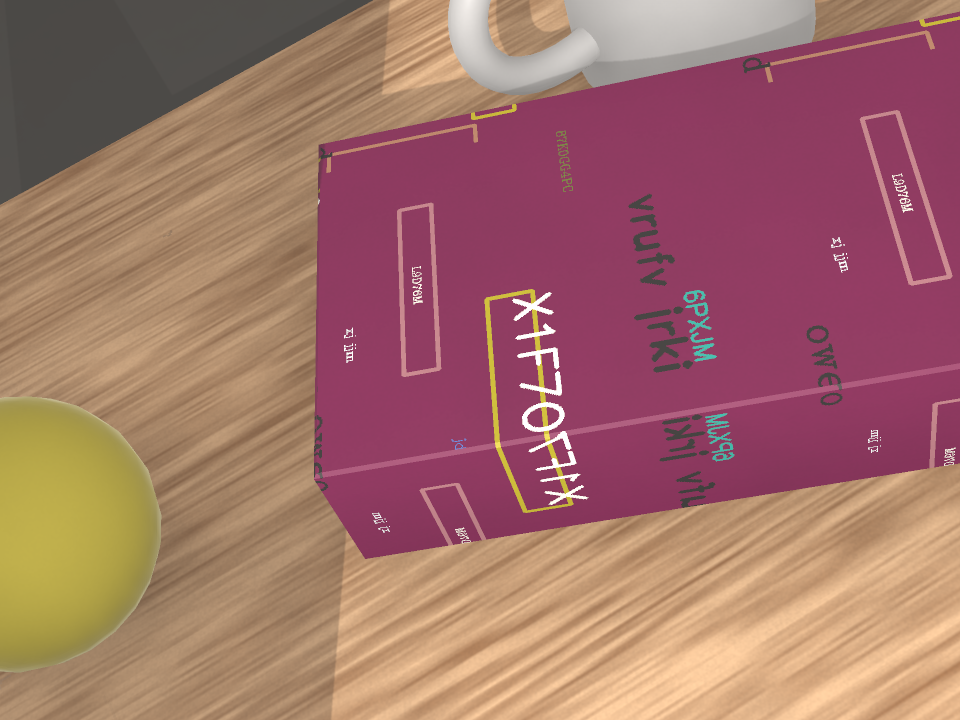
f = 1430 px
how far away is point [157, 604] from the camera in this shot
No need to be exact. Answer: Roughly 13 inches
Measure point [78, 376] to point [337, 495], straight line. No need to be exact. Answer: Roughly 4 inches
Estimate the distance from the camera to point [809, 140]. No need to be exact. Answer: Roughly 13 inches
